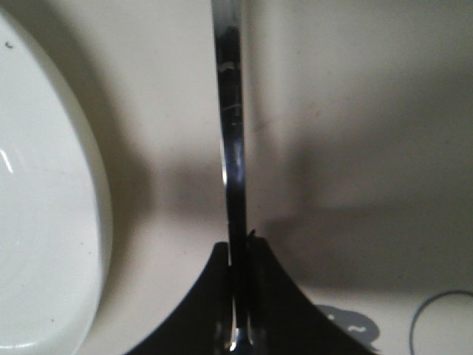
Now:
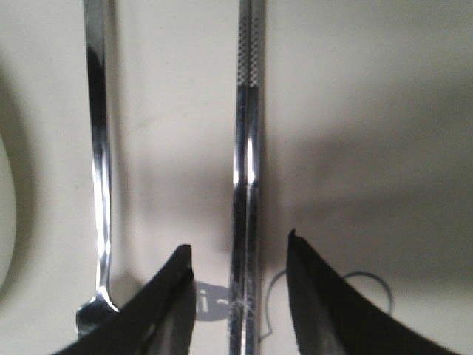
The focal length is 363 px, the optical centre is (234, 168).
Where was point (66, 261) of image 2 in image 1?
[168, 278]
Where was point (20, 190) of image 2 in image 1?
[116, 201]
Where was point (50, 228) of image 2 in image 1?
[150, 243]
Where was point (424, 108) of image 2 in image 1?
out of view
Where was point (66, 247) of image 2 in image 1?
[168, 263]
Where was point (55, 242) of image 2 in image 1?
[155, 258]
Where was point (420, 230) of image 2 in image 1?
out of view
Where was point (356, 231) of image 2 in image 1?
out of view
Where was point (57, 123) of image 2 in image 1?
[161, 126]
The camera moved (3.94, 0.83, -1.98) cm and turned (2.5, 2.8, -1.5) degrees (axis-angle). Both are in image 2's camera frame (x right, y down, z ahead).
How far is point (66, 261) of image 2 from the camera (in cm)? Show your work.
Same point in image 1: (168, 278)
Lens distortion: small
Without the rotation = (168, 278) rotated by (-2.5, -2.8, 1.5) degrees = (145, 295)
Shift in x = 145 - 66 = 79 px
Pixels from centre = 145 - 234 = -89 px
Depth = (focal length * move right - pixels from centre * move ahead) / shift = (363 * 3.94 - (-89) * (-1.98)) / 79 = (1430.22 - 176.22) / 79 = 1254 / 79 = 15.9 cm
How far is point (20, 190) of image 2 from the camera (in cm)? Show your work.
Same point in image 1: (116, 201)
Lens distortion: small
Without the rotation = (116, 201) rotated by (-2.5, -2.8, 1.5) degrees = (94, 214)
Shift in x = 94 - 20 = 74 px
Pixels from centre = 94 - 234 = -140 px
Depth = (focal length * move right - pixels from centre * move ahead) / shift = (363 * 3.94 - (-140) * (-1.98)) / 74 = (1430.22 - 277.2) / 74 = 1153.02 / 74 = 15.6 cm
